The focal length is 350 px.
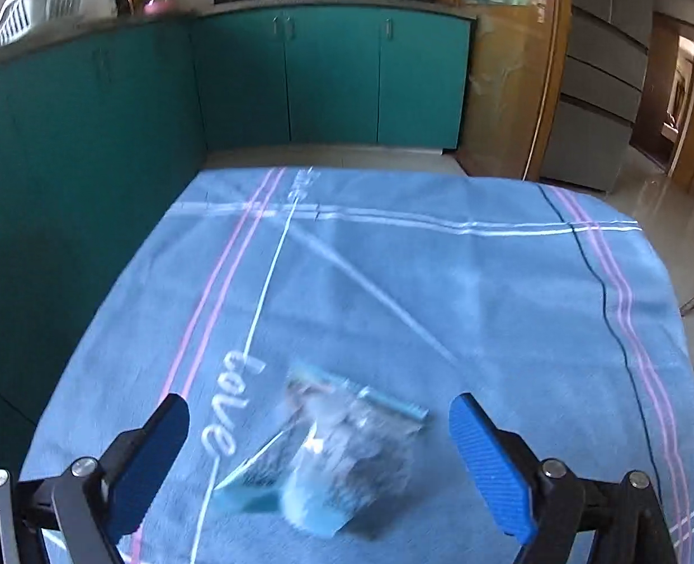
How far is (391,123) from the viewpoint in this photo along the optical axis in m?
1.565

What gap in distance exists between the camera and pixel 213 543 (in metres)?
0.119

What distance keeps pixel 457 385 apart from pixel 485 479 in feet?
0.386

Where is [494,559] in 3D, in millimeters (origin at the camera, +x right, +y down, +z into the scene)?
(77, 134, 116)

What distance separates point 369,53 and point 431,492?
162.9cm

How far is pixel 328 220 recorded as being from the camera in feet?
1.025

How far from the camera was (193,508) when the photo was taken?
13.1cm

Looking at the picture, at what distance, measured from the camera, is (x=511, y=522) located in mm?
61

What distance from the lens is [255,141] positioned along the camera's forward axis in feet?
5.157

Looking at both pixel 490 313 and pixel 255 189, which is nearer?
pixel 490 313

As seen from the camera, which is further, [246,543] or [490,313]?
[490,313]

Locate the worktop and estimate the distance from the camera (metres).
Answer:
[471, 290], 0.253 metres

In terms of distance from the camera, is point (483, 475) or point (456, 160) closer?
point (483, 475)

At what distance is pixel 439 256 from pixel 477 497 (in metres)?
0.191

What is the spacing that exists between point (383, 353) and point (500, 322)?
0.092 meters

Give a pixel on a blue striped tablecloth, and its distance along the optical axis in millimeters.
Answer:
[443,290], 252 millimeters

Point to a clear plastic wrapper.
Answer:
(338, 463)

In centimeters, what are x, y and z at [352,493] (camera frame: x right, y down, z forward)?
(0.4, 8.6, 12.2)

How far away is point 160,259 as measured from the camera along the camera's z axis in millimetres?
270

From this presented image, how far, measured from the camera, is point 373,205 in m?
0.336
